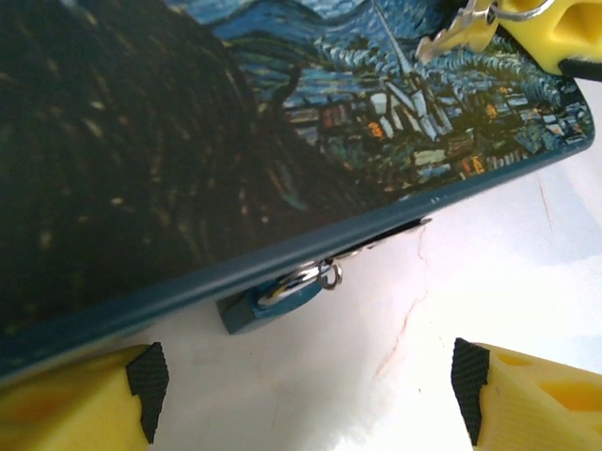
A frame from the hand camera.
Give the depth of point (357,356) relative to the camera. Give it in centimeters. Tell me briefly.
About 13.0 cm from the camera.
how far away is point (513,423) from the camera in this shot
Give it in centimeters. Tell me briefly.
About 6.8 cm from the camera.
How much more depth does point (438,330) have than point (90,406) (centimeters)? Tell me briefly.
8.7 cm more distance.
depth from camera for point (447,393)
Give it in centimeters. Answer in a sentence.
The depth is 14.3 cm.
camera to point (158,369) distance pls
Give it in centimeters. Tell me briefly.
9.1 cm from the camera.
What depth does the camera see point (458,375) at (centimeters)? Answer in a sentence.
It's 9.0 cm away.
